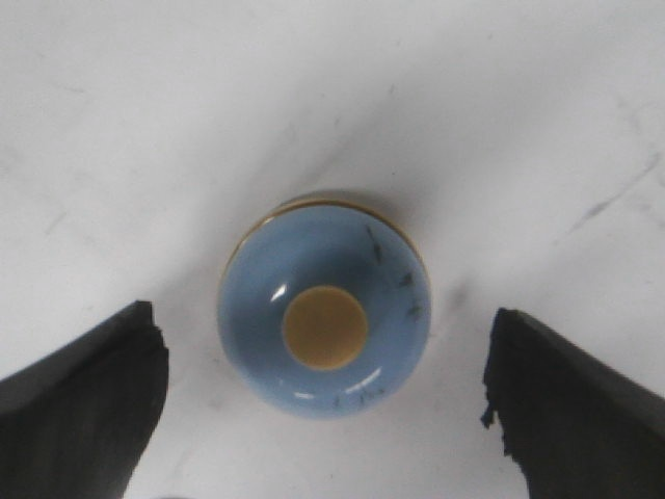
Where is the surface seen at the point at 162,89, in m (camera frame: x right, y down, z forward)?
(-0.052, -0.042, 0.156)

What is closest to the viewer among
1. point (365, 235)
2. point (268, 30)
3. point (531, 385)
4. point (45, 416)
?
point (45, 416)

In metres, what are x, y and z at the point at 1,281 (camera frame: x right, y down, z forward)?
(-0.102, 0.017, 0.158)

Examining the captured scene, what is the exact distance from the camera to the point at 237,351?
125mm

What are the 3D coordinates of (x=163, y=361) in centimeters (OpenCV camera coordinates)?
(-3.5, 2.7, 10.4)

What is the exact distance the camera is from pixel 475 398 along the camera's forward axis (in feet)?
0.529

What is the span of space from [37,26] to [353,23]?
0.095m

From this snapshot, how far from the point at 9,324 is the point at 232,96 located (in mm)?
98

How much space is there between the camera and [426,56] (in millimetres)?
158

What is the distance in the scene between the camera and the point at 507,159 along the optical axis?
160mm

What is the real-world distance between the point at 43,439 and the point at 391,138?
0.120m

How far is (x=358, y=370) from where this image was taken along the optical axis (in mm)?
127

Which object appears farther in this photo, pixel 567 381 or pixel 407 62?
pixel 407 62

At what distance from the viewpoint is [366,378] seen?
12.8 centimetres

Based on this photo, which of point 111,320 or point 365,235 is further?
point 365,235

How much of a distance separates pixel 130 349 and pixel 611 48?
15.9 cm

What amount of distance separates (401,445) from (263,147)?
0.103m

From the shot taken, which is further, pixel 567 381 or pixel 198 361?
pixel 198 361

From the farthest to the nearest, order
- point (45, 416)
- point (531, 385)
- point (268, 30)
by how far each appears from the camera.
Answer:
point (268, 30), point (531, 385), point (45, 416)

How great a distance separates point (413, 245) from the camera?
0.159 meters

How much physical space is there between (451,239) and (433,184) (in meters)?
0.018

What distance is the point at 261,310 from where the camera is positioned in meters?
0.121

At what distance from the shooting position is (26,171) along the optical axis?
0.157 meters
